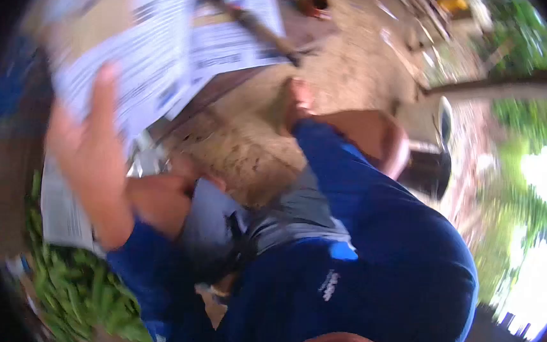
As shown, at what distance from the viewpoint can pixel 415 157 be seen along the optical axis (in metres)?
0.851

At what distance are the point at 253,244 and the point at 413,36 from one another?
1.892 m

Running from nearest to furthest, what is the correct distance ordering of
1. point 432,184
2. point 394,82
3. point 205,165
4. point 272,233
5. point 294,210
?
1. point 272,233
2. point 294,210
3. point 205,165
4. point 432,184
5. point 394,82

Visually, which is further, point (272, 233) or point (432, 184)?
point (432, 184)

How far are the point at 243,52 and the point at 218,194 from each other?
13.99 inches

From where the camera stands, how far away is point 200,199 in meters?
0.365

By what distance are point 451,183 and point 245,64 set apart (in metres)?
2.458

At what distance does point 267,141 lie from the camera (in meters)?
0.744

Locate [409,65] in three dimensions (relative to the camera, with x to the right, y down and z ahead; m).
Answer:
(0.998, -0.790, 1.048)

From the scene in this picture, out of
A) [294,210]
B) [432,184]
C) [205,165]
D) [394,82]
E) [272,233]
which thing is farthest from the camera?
[394,82]

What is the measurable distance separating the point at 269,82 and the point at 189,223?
584mm

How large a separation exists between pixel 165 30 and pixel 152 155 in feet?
1.699

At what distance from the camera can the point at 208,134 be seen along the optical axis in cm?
64.6

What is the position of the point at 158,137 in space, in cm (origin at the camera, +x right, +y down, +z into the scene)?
(-28.4, -8.1, 41.9)

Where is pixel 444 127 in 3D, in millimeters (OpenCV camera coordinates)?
(954, -245, 773)

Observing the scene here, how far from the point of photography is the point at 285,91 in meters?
0.720

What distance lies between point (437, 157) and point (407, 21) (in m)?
1.328

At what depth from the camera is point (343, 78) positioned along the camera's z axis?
802 millimetres

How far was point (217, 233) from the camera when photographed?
0.356m

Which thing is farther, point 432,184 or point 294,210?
point 432,184

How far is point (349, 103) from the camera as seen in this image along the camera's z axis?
83.7cm

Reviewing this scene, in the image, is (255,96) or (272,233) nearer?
(272,233)

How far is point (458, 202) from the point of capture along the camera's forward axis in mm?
1863
